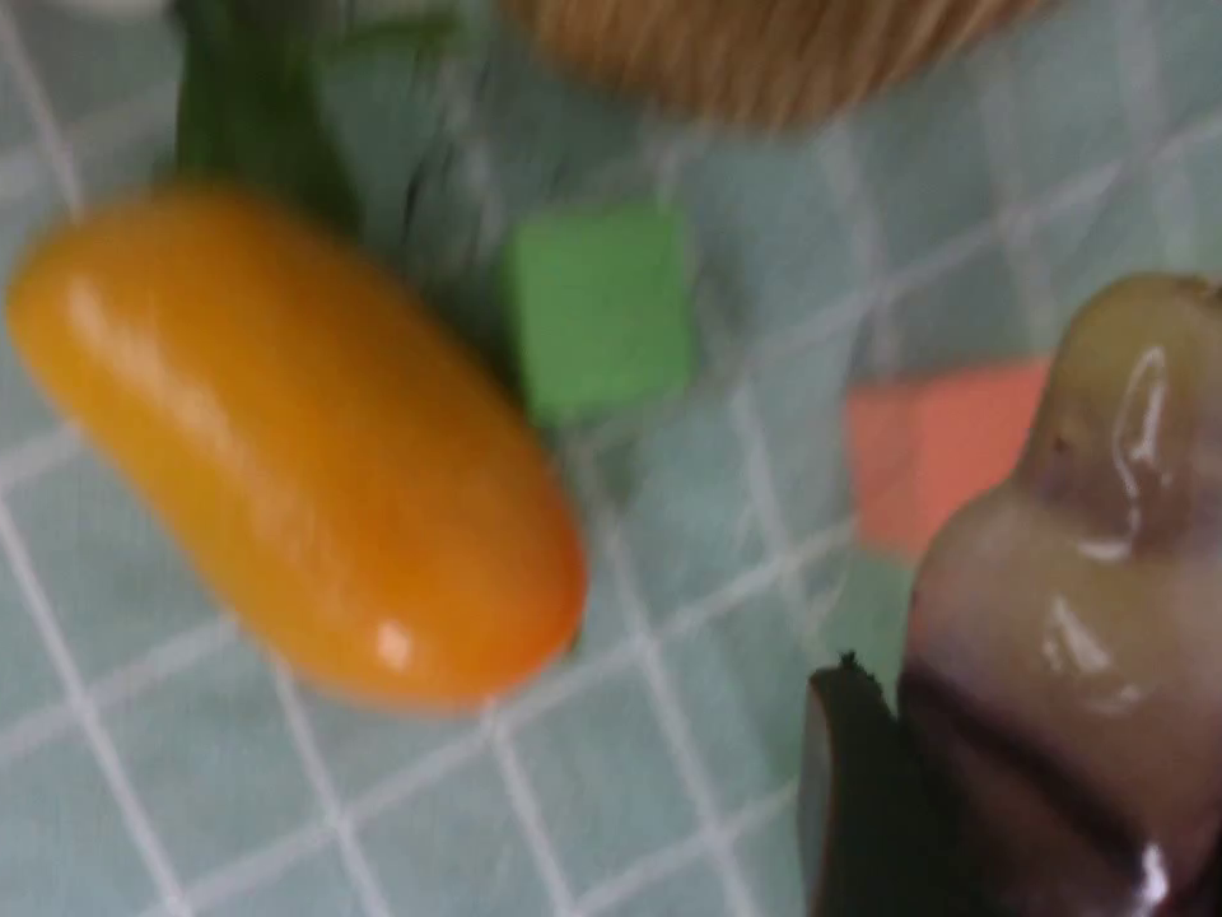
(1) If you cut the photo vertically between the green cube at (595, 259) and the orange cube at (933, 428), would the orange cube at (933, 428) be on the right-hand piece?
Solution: yes
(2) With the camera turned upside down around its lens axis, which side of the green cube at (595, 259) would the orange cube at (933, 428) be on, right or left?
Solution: left
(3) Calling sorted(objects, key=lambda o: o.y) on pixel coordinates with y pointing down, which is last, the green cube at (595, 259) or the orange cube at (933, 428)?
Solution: the orange cube
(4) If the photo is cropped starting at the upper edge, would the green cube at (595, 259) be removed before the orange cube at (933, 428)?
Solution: yes
